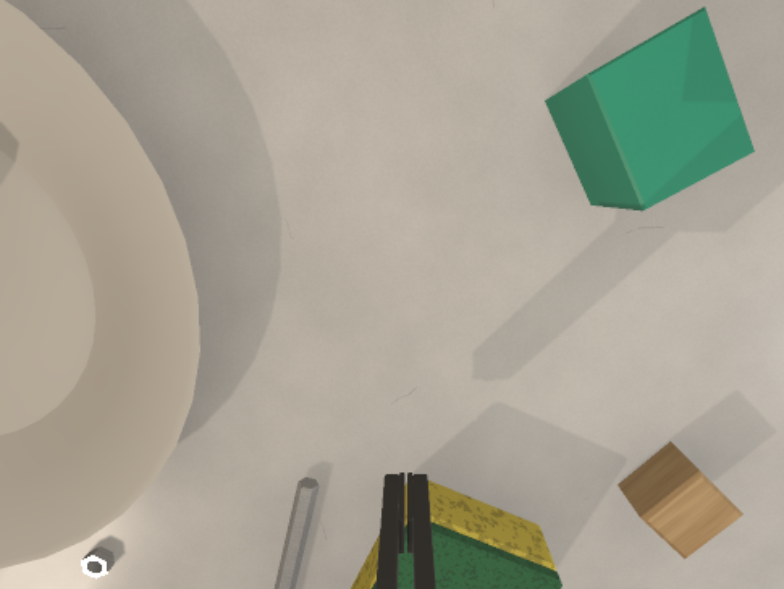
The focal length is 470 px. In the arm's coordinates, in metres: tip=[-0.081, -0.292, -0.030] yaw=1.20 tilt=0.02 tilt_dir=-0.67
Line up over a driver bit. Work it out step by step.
Driver bit: pixel (293, 549)
Where the gripper would land: (406, 440)
Error right in the picture ≈ -0.044 m
Error up in the picture ≈ -0.043 m
Picture right, in the arm's axes = (cos(yaw), sin(yaw)) = (cos(1.20), sin(1.20)) = (0.362, 0.932)
Picture up, in the arm's axes = (-sin(yaw), cos(yaw)) = (-0.932, 0.362)
Move = error right × picture right + error up × picture up = -0.044 × (0.362, 0.932) + (-0.043) × (-0.932, 0.362) = (0.024, -0.057) m
Target = tip + move = (-0.081, -0.292) + (0.024, -0.057) = (-0.057, -0.349) m
Length of the move = √(0.024² + (-0.057)²) = 0.062 m
Lined up before moving (within 0.02 m)? 0.062 ≥ 0.02, so no
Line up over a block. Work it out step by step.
Block: pixel (678, 500)
Where the gripper would land: (406, 440)
Error right in the picture ≈ 0.094 m
Error up in the picture ≈ -0.012 m
Picture right, in the arm's axes = (cos(yaw), sin(yaw)) = (cos(1.20), sin(1.20)) = (0.362, 0.932)
Picture up, in the arm's axes = (-sin(yaw), cos(yaw)) = (-0.932, 0.362)
Move = error right × picture right + error up × picture up = 0.094 × (0.362, 0.932) + (-0.012) × (-0.932, 0.362) = (0.045, 0.083) m
Target = tip + move = (-0.081, -0.292) + (0.045, 0.083) = (-0.036, -0.209) m
Length of the move = √(0.045² + 0.083²) = 0.094 m
Lined up before moving (within 0.02 m)? 0.094 ≥ 0.02, so no
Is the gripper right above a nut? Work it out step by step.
Nut: pixel (97, 562)
Where the gripper would land: (406, 440)
Error right in the picture ≈ -0.126 m
Error up in the picture ≈ -0.056 m
Picture right, in the arm's axes = (cos(yaw), sin(yaw)) = (cos(1.20), sin(1.20)) = (0.362, 0.932)
Picture up, in the arm's axes = (-sin(yaw), cos(yaw)) = (-0.932, 0.362)
Move = error right × picture right + error up × picture up = -0.126 × (0.362, 0.932) + (-0.056) × (-0.932, 0.362) = (0.007, -0.138) m
Target = tip + move = (-0.081, -0.292) + (0.007, -0.138) = (-0.074, -0.430) m
Length of the move = √(0.007² + (-0.138)²) = 0.138 m
Lined up (within 0.02 m)? 0.138 ≥ 0.02, so no
